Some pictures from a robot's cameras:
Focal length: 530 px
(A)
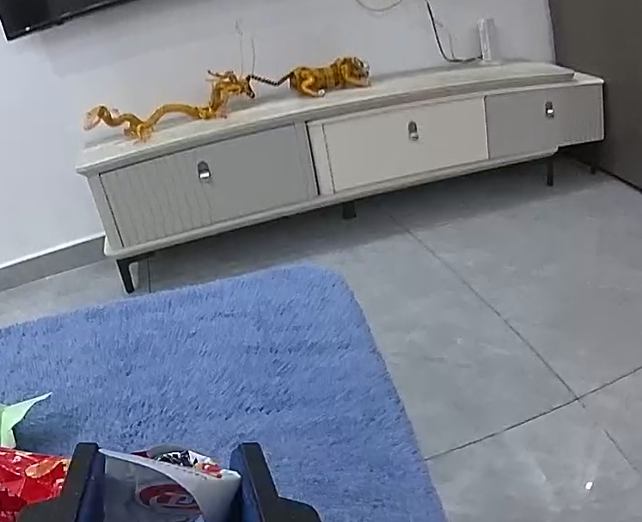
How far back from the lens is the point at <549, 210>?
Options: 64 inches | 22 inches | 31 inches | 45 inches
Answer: 64 inches
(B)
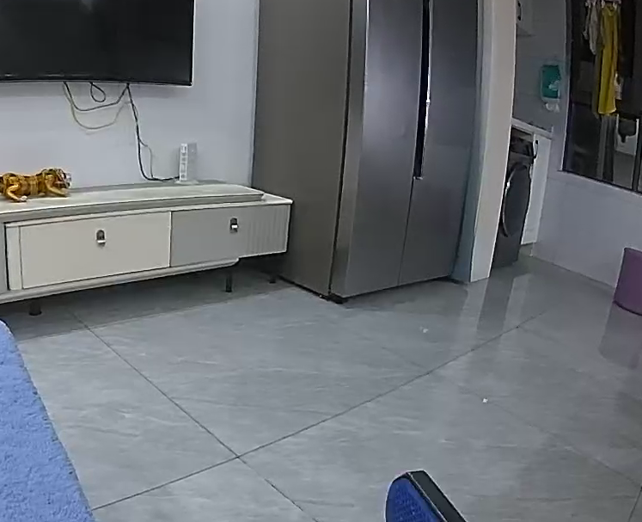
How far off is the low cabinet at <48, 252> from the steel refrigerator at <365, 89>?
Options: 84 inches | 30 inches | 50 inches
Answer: 50 inches
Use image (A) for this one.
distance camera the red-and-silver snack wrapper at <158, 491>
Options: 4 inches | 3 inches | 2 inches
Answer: 4 inches
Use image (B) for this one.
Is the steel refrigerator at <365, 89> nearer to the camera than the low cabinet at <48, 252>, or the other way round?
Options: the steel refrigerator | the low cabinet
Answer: the low cabinet
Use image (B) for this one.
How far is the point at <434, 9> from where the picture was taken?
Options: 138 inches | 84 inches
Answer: 84 inches
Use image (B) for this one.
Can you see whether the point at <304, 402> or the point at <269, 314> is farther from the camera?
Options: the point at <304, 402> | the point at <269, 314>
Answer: the point at <269, 314>
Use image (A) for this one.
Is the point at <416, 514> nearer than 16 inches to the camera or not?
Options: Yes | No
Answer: Yes
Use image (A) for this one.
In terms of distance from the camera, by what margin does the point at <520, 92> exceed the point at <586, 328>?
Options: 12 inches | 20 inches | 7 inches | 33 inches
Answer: 20 inches
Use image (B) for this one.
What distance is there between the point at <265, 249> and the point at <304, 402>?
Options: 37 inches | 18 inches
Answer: 37 inches
